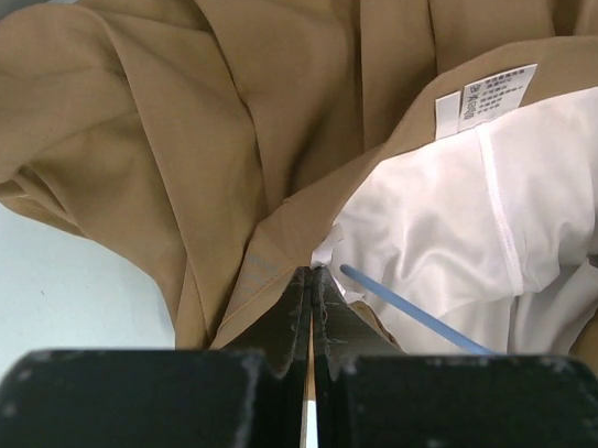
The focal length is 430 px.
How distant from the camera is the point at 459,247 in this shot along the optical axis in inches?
8.69

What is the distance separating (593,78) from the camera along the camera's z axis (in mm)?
186

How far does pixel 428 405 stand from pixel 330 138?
0.642 ft

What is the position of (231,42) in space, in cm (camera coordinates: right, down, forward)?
(-3.2, -8.7, 20.8)

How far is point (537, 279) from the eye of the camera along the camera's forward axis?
23.3 cm

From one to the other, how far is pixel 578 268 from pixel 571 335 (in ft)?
0.125

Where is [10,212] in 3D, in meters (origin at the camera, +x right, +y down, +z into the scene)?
(-0.156, -0.006, 0.238)

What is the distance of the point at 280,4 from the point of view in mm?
210

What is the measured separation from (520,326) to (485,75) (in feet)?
0.502

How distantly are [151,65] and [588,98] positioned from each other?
0.202 metres

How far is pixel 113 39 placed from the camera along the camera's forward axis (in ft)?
0.580

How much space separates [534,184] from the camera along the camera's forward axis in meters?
0.212

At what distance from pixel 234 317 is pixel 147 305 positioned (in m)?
0.062

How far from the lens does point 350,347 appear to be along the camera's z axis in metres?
0.081

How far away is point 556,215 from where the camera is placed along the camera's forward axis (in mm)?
217

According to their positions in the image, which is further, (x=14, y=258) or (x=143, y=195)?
(x=14, y=258)

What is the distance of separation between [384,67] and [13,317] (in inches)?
9.58

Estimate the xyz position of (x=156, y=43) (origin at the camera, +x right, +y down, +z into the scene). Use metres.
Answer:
(-0.066, -0.084, 0.202)

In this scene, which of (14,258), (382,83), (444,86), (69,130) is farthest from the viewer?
(14,258)

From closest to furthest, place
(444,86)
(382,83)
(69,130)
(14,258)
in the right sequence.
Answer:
1. (444,86)
2. (69,130)
3. (382,83)
4. (14,258)

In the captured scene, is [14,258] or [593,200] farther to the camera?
[14,258]

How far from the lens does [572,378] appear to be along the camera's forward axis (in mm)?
33

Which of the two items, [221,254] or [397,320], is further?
[397,320]
